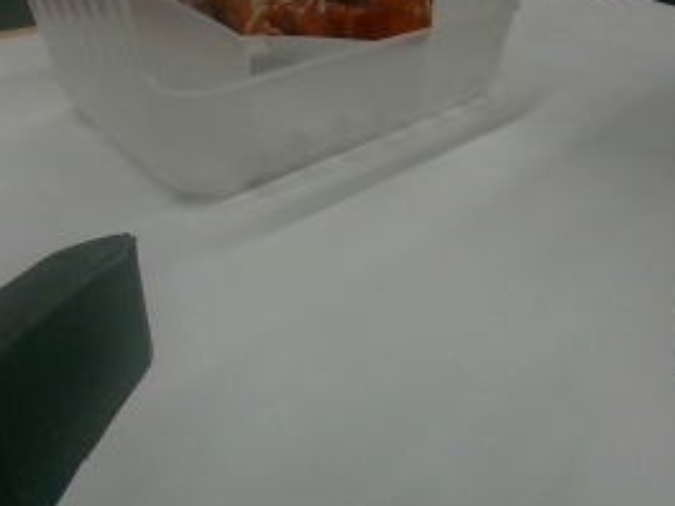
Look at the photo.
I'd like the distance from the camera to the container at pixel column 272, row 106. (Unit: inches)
8.8 inches
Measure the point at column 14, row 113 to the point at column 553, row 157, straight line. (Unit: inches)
11.1 inches
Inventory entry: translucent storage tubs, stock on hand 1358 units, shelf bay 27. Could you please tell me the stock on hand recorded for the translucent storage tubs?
The stock on hand is 1358 units.
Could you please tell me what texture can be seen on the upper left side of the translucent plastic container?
Vertical ridges
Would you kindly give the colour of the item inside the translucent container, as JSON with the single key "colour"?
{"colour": "orange-red"}
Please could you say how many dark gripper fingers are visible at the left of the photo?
Just one
